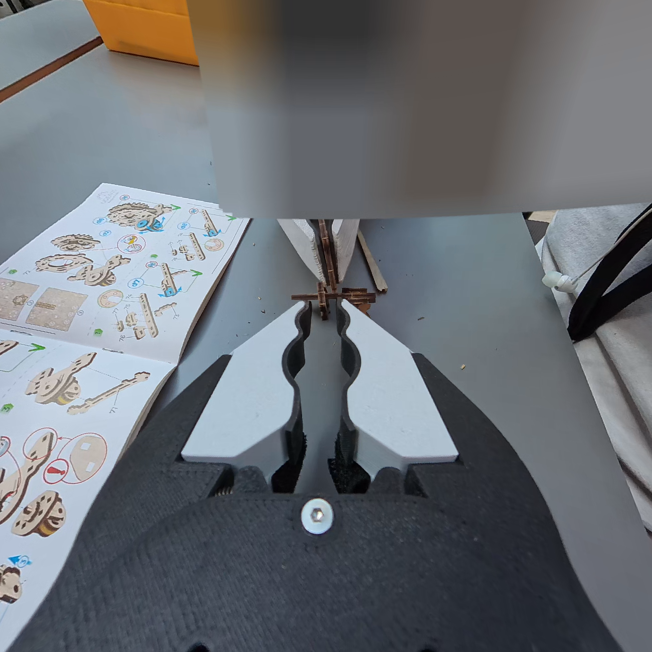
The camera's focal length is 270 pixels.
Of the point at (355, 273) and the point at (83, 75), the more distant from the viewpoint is the point at (83, 75).
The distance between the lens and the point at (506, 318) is 21.1 cm.
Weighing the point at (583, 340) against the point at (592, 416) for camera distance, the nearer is the point at (592, 416).
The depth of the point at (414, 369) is 8.8 cm.
